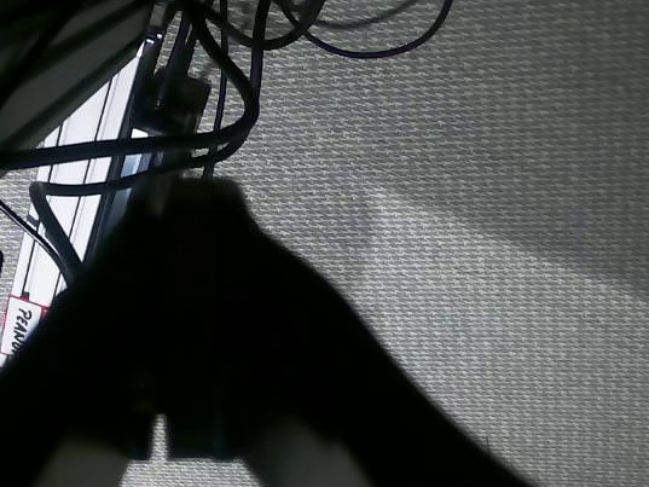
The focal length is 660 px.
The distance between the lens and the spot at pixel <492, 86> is 531 mm.
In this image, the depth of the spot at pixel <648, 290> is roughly 618 mm.
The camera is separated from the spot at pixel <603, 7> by 510 mm.
